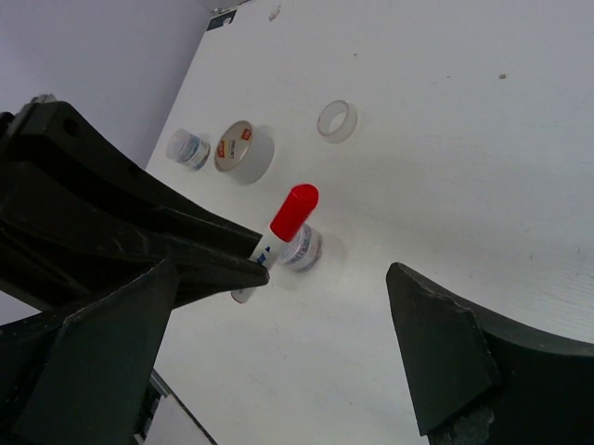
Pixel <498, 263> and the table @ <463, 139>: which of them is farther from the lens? table @ <463, 139>
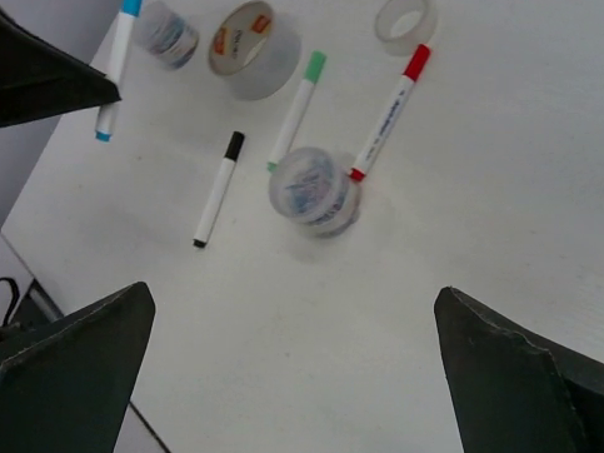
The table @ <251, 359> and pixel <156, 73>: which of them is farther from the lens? pixel <156, 73>
